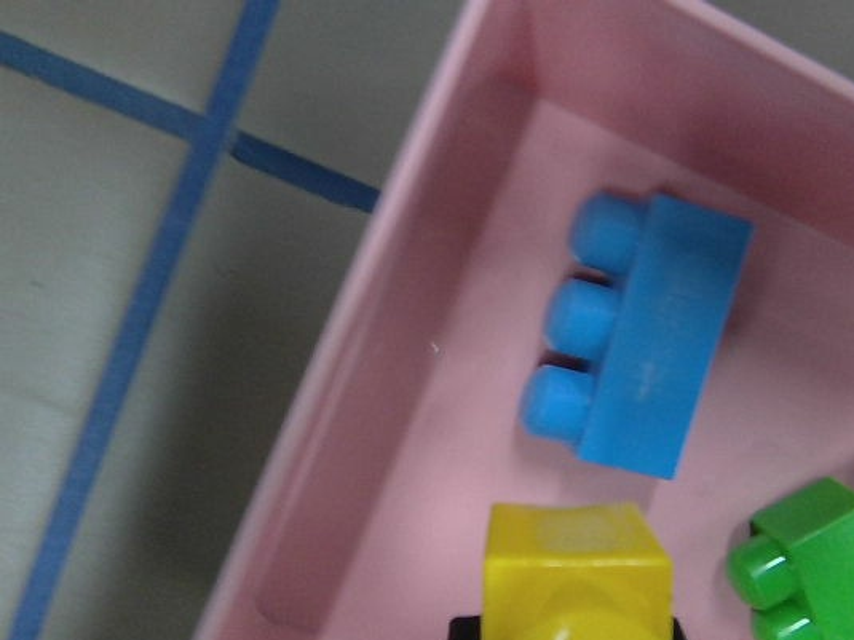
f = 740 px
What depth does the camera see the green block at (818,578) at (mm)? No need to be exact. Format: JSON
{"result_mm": 288}

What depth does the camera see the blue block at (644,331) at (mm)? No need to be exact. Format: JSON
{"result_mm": 255}

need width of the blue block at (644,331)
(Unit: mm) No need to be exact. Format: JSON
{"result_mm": 60}

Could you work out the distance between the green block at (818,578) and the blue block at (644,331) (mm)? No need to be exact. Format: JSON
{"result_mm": 123}

